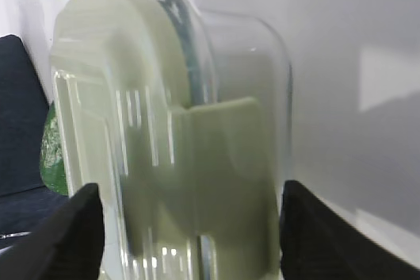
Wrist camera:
Q1. Needed: the hand-frame displacement taking the fingertips to the snap clip seen at [230, 190]. Round it.
A1. right: 1cm, up: 2cm, back: 2cm

